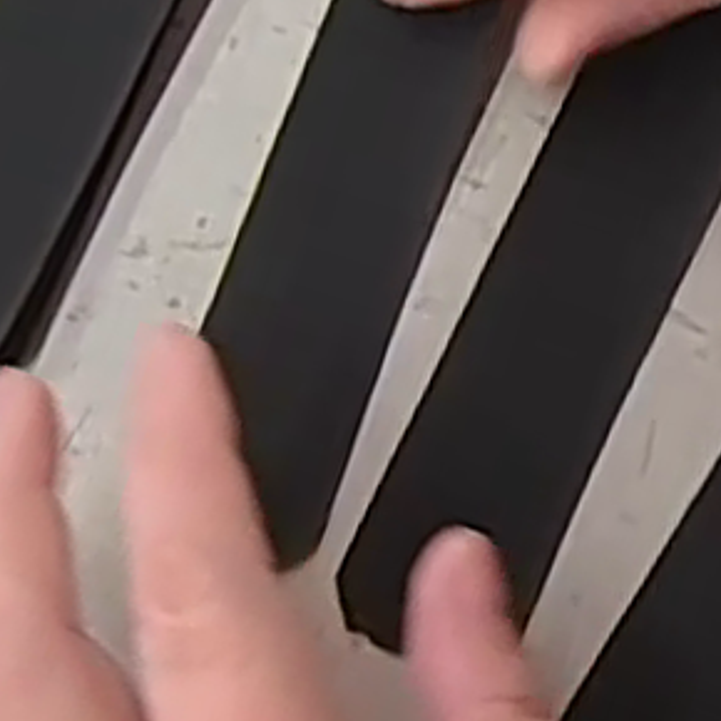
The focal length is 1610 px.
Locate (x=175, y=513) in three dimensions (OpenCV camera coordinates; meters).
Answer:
(-0.025, 0.020, 0.221)

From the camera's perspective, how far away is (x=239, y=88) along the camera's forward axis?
0.955 feet

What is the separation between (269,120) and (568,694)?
0.113 m

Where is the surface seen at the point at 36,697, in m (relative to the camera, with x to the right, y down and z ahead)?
(-0.042, 0.044, 0.219)

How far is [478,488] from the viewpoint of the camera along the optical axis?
12.92 inches

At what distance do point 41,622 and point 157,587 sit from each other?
0.018 metres

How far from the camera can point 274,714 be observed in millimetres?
211

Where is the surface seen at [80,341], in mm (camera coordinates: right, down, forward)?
(-49, -3, 285)

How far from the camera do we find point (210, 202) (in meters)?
0.288

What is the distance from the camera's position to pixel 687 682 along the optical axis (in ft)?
0.876

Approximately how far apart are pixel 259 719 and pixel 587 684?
77 mm

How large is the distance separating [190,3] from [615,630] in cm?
13.5

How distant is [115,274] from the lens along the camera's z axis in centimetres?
28.7

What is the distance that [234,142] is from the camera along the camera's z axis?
0.950ft

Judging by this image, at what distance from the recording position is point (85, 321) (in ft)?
0.939

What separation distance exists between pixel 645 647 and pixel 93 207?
0.402ft

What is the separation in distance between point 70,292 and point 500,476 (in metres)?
0.093

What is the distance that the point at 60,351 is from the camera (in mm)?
284
